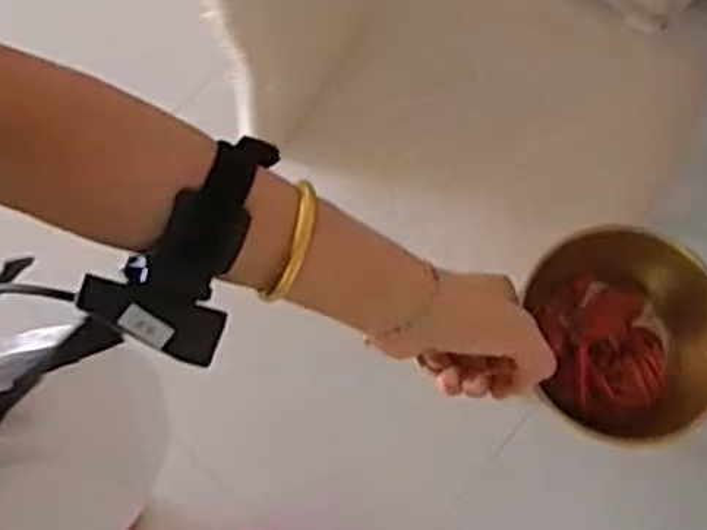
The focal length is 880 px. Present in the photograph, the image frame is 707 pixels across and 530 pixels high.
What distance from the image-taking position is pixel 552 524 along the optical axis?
1510 mm

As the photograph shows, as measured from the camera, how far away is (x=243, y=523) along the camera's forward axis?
1.497 metres

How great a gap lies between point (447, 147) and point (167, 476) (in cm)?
77.7

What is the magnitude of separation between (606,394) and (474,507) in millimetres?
1064

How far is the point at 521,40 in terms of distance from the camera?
112.0 cm

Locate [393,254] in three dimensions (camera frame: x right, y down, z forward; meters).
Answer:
(0.020, -0.006, 0.446)

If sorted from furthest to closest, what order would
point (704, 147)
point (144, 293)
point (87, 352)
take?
point (704, 147), point (87, 352), point (144, 293)

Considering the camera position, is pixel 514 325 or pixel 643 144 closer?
pixel 514 325

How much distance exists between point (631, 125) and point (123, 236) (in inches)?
31.65

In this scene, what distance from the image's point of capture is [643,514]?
4.843ft

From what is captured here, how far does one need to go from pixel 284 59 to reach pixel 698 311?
0.550 meters

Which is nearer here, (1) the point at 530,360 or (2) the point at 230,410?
(1) the point at 530,360

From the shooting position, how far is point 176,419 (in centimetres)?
150.1

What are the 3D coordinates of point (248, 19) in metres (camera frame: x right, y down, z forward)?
(-0.102, -0.237, 0.857)

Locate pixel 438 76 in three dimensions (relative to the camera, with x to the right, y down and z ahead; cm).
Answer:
(10.3, -22.9, 106.9)

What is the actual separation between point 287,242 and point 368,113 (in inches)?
25.84

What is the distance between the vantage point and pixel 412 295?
44.8 cm

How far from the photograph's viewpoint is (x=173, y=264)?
41.4cm

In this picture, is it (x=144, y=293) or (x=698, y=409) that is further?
(x=698, y=409)

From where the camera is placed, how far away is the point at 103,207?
1.302ft

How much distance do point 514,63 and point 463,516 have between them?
0.833 metres

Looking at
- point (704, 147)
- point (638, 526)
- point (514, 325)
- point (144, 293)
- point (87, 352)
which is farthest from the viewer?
point (704, 147)

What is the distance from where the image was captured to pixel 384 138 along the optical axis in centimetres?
106.1
